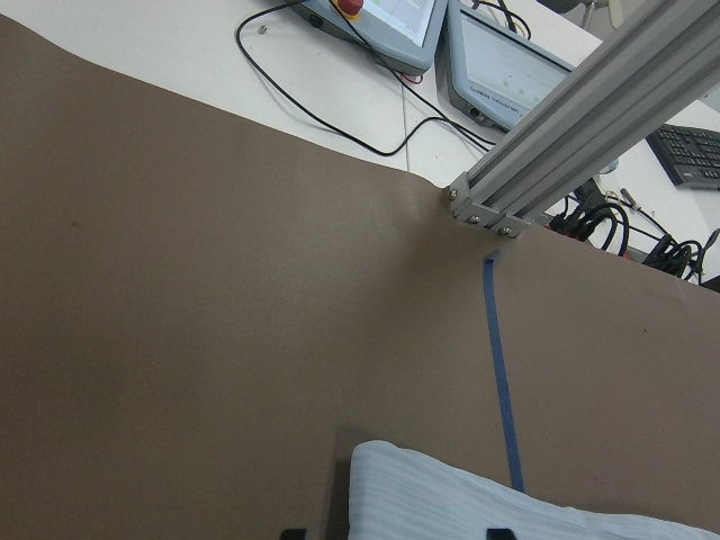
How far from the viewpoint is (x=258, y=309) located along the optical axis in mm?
301

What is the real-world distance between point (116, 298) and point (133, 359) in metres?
0.033

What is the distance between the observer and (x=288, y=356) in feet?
0.972

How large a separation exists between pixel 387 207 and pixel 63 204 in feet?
0.695

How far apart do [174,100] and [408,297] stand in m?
0.203

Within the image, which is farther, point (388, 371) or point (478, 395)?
point (478, 395)

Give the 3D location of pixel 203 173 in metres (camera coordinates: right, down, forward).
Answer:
(-0.098, -0.062, 0.326)

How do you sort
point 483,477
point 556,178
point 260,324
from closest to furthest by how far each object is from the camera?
point 260,324, point 483,477, point 556,178

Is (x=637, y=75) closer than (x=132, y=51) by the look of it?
Yes

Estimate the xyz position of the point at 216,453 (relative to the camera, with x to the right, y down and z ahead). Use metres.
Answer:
(-0.070, 0.088, 0.253)

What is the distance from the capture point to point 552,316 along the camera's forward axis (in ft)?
1.399

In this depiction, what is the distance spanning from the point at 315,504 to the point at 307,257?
146mm

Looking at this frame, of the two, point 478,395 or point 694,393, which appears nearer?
point 478,395

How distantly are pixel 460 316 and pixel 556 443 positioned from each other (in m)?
0.109

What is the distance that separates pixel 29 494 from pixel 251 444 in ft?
0.312

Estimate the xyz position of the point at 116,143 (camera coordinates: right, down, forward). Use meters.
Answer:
(-0.143, -0.076, 0.306)

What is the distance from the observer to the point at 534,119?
356mm

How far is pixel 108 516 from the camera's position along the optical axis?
8.70 inches

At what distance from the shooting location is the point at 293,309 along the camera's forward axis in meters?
0.312

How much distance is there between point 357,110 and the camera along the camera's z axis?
604 mm

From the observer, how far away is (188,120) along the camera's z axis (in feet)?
1.113

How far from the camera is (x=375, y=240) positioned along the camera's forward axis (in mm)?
371

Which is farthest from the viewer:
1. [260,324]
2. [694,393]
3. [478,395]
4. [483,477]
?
[694,393]
